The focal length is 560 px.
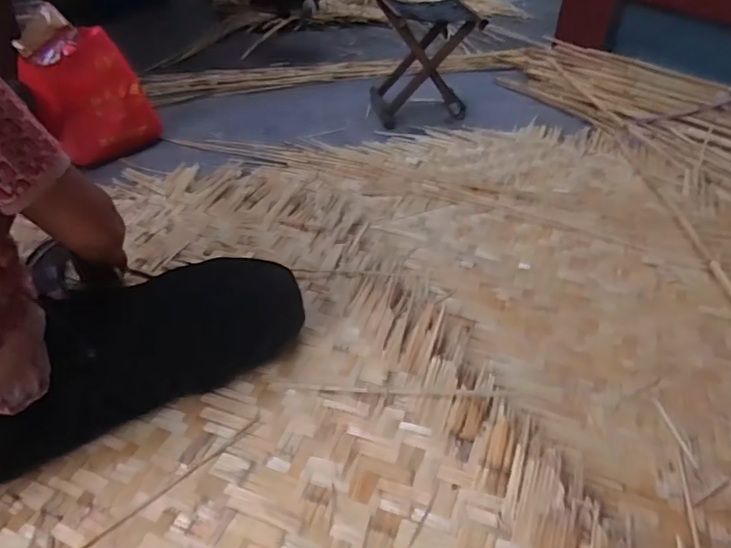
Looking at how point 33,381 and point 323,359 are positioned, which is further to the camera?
point 323,359

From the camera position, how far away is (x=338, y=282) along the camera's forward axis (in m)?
1.016

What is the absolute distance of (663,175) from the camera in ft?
4.766

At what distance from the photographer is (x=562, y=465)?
745mm

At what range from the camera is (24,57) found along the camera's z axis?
127.5 cm

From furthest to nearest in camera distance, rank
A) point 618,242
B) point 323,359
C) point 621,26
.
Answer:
point 621,26 > point 618,242 > point 323,359

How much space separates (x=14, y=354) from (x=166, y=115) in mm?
1352

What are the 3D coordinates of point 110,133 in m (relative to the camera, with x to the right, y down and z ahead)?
(-0.666, -0.366, 1.442)

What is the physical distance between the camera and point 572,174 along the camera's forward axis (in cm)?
148.2

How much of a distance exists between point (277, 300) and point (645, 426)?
0.584 metres

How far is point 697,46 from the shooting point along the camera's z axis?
6.219ft

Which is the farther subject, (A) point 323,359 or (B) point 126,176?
(B) point 126,176

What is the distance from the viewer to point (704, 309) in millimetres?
1049

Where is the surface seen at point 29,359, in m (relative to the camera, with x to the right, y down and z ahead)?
(-0.402, 0.103, 0.663)

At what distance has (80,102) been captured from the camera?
1.377 m

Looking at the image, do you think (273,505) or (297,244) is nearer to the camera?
(273,505)

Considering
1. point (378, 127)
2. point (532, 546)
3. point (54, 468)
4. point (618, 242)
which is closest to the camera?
point (532, 546)

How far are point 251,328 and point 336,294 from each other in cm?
18.0

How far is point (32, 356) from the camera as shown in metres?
0.665

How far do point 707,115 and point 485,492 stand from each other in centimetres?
148.7

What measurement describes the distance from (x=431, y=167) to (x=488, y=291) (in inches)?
20.23

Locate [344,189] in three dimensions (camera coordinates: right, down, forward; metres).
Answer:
(-0.050, -0.204, 1.346)

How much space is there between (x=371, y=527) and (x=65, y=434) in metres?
0.431
